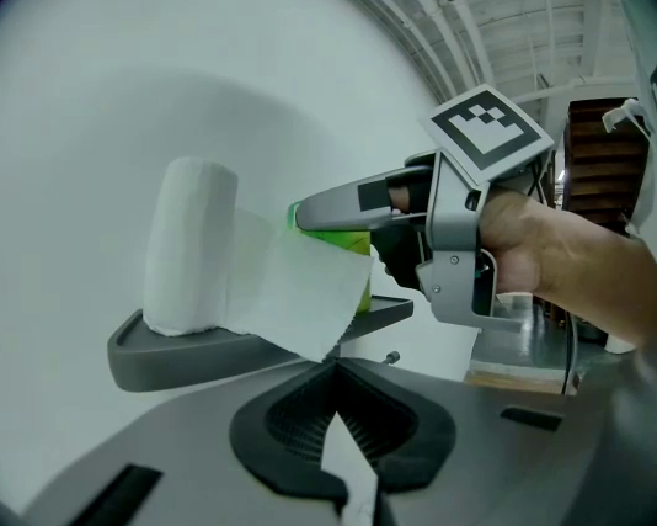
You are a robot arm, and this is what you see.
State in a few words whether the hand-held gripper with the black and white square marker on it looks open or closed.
Closed on something
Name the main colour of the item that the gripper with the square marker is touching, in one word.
Green
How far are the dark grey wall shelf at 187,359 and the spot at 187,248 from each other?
about 0.057 meters
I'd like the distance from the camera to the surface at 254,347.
about 0.088 meters
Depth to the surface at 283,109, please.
about 0.213 meters
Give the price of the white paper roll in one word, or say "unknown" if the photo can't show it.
Unknown
